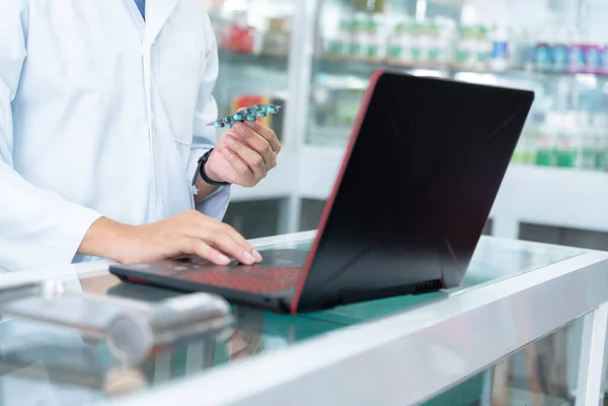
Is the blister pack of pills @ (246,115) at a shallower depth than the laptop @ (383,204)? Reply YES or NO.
NO.
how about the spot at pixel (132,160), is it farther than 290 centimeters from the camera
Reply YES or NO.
NO.
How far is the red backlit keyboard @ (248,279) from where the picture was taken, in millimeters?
1495 millimeters.
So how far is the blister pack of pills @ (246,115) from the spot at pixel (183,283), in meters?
0.308 meters.
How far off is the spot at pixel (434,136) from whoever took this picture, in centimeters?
144.6 centimeters.
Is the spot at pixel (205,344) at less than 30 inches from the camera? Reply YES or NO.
NO.
